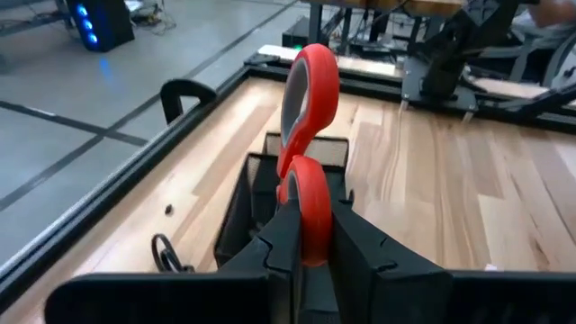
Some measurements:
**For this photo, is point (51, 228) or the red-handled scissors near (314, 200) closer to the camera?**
The red-handled scissors near (314, 200)

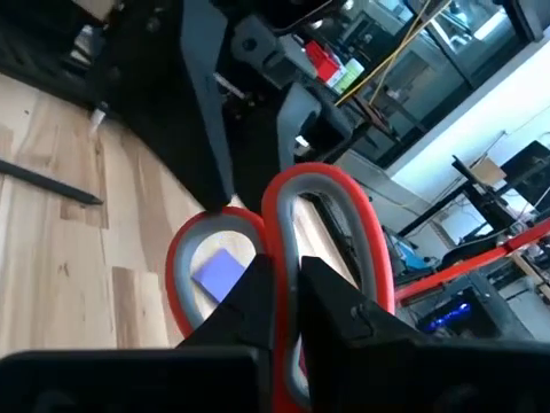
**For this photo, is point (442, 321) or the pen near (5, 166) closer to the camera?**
The pen near (5, 166)

